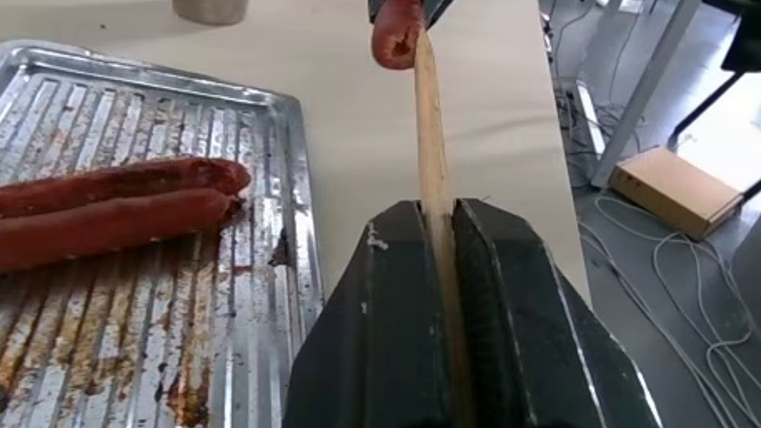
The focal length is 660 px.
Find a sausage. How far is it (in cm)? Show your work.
Pixel: (9, 245)
Edges: (77, 209), (85, 254)
Size in pixels = √((85 − 77)² + (254 − 209)²) = 46 px
Physical size ≈ 1.5 cm
Depth = focal length × physical size ÷ size in pixels = 660 × 1.5 ÷ 46 = 21.5 cm
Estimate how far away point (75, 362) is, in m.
0.178
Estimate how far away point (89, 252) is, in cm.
20.8
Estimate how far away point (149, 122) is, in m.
0.281
